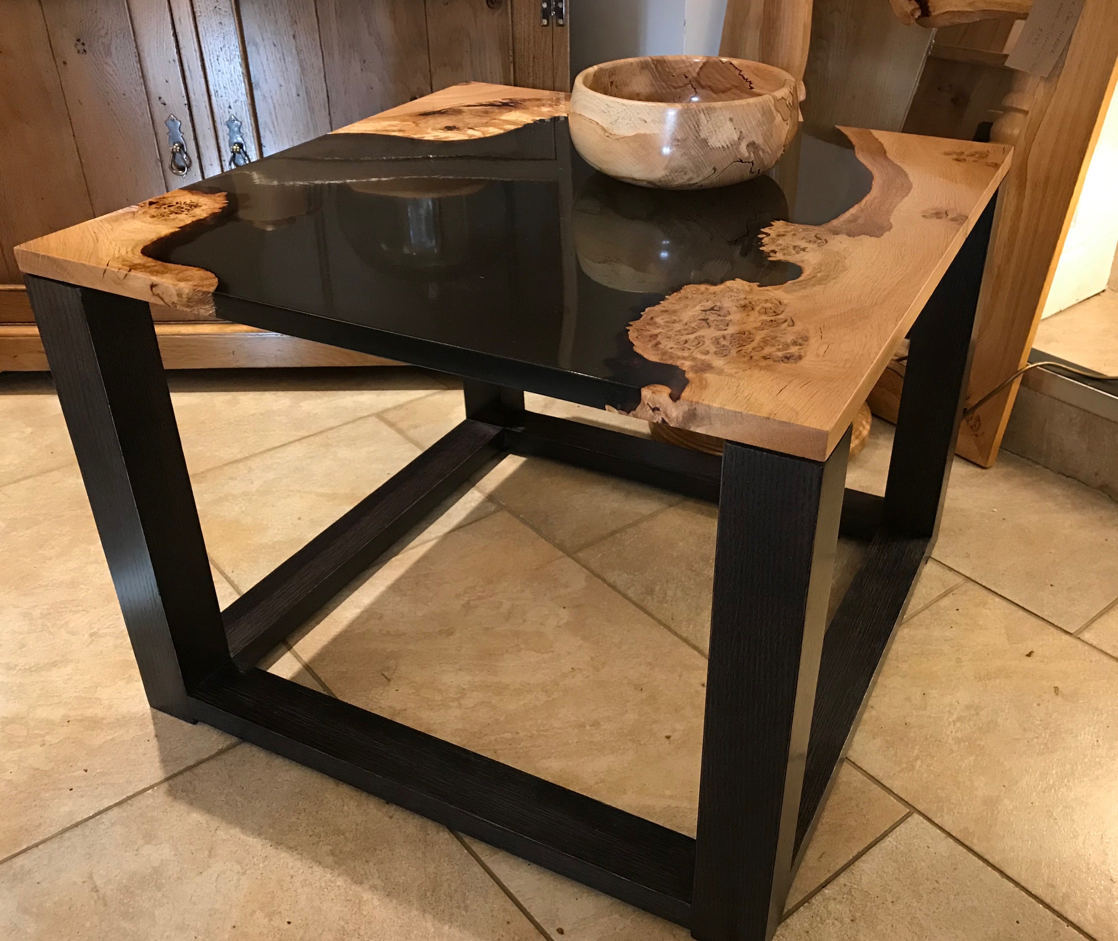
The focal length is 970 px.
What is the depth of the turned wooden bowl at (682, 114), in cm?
95.8
